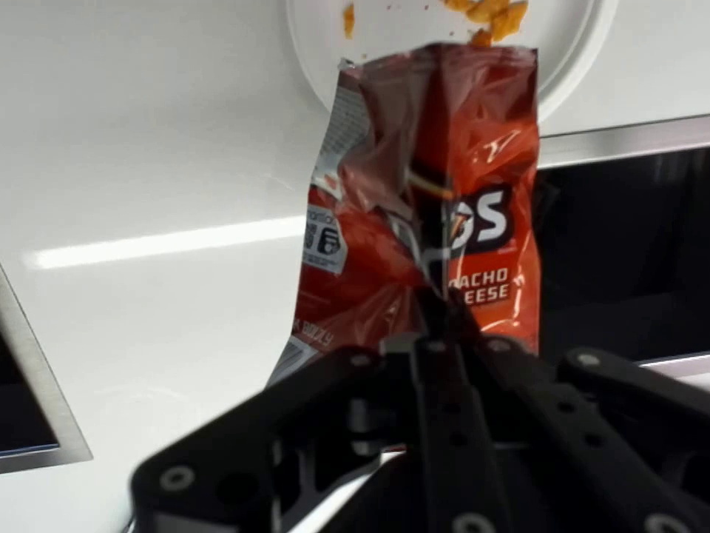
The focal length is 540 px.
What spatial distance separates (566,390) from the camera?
10.4 cm

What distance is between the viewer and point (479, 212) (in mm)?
153

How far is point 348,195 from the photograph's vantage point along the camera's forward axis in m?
0.161

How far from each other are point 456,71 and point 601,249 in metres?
0.236

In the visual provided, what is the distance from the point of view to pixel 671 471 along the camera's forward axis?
106 mm

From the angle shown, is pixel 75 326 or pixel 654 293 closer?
pixel 75 326

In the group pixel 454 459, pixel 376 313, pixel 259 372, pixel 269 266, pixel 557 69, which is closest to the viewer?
pixel 454 459

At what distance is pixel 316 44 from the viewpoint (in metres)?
0.254

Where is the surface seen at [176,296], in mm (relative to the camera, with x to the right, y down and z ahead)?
(-107, 18, 320)

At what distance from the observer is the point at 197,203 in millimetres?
293

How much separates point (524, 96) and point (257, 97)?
0.159 metres

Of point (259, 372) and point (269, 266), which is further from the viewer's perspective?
point (259, 372)

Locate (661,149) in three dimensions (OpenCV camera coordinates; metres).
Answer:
(0.169, -0.065, 0.307)

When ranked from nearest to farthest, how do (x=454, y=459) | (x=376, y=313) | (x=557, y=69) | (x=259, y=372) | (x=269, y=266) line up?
(x=454, y=459) → (x=376, y=313) → (x=557, y=69) → (x=269, y=266) → (x=259, y=372)

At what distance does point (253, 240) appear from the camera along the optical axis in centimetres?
30.8

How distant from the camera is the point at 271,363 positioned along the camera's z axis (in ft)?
1.158

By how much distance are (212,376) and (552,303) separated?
0.224m

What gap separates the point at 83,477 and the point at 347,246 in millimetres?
331

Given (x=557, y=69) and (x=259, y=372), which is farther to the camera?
(x=259, y=372)

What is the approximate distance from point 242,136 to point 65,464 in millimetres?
270

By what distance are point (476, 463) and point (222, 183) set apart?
23.8 centimetres

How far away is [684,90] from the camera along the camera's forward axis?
0.293 metres

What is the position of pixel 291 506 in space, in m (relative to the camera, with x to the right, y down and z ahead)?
(-0.012, 0.044, 0.100)
